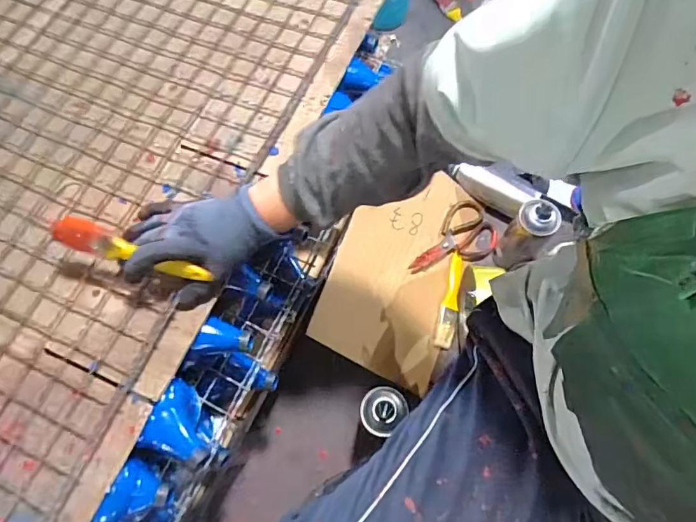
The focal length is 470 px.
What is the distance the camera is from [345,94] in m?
0.64

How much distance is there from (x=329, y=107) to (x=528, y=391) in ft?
1.38

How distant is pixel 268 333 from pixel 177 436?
15.5cm

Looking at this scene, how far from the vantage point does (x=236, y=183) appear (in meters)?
0.57

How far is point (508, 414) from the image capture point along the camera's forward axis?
0.39 meters

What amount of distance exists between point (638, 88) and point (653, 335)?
0.403ft

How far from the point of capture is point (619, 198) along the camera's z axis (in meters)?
0.26

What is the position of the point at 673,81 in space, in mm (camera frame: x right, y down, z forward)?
(136, -75, 198)

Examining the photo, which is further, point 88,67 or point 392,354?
point 392,354

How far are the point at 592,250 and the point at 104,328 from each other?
479 millimetres

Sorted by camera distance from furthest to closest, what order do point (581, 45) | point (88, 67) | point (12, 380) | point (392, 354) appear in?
point (392, 354) → point (88, 67) → point (12, 380) → point (581, 45)

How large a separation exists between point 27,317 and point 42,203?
13.8cm

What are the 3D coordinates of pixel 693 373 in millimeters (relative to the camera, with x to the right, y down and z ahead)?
(165, 54, 226)

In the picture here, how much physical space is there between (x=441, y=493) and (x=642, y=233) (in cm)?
23.3

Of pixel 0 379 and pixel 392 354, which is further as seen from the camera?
pixel 392 354

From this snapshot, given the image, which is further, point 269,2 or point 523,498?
point 269,2

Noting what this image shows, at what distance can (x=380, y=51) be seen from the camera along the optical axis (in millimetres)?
750

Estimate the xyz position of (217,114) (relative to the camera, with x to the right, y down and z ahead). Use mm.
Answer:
(-168, -189, 608)

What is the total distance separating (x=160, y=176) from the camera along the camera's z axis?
1.902ft

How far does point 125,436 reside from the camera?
46.8 centimetres

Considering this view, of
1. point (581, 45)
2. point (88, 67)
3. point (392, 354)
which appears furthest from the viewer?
point (392, 354)

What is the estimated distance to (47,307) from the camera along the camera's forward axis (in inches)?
20.59

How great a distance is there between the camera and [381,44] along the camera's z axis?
0.75 m
